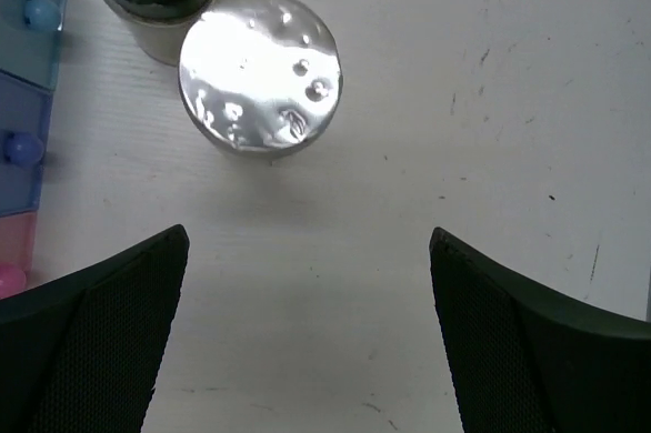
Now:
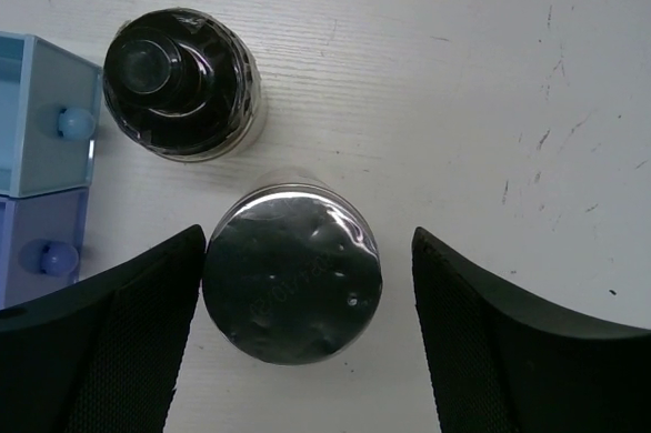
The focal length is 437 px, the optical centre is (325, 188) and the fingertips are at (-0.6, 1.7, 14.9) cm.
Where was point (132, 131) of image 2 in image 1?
out of view
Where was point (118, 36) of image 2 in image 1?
out of view
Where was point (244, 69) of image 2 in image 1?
out of view
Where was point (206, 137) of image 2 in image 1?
out of view
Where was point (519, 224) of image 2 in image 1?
[467, 134]
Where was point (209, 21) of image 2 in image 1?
out of view
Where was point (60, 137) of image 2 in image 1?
[26, 24]
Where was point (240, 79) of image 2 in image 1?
out of view
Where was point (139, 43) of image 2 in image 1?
out of view
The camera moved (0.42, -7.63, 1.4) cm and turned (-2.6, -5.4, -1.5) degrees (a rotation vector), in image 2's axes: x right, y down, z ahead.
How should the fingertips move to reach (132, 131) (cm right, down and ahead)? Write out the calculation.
In image 1: out of view, so can't triangulate
Estimated depth ≈ 16.7 cm
Right of the camera = (x - centre x) · depth / focal length = (132 - 325) · 16.7 / 437 = -7.4 cm
Down from the camera = (y - centre y) · depth / focal length = (131 - 188) · 16.7 / 437 = -2.2 cm
Offset = (right, down, depth) - fingertips = (-7.4, -2.2, 16.7) - (-0.6, 1.7, 14.9) = (-6.8, -3.9, 1.8) cm
Between the fingers? no
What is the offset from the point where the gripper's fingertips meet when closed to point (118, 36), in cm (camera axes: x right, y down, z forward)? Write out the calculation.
In image 1: out of view, so can't triangulate
Estimated depth ≈ 13.5 cm
Right of the camera = (x - centre x) · depth / focal length = (118 - 325) · 13.5 / 437 = -6.4 cm
Down from the camera = (y - centre y) · depth / focal length = (36 - 188) · 13.5 / 437 = -4.7 cm
Offset = (right, down, depth) - fingertips = (-6.4, -4.7, 13.5) - (-0.6, 1.7, 14.9) = (-5.8, -6.4, -1.4) cm
Between the fingers? no
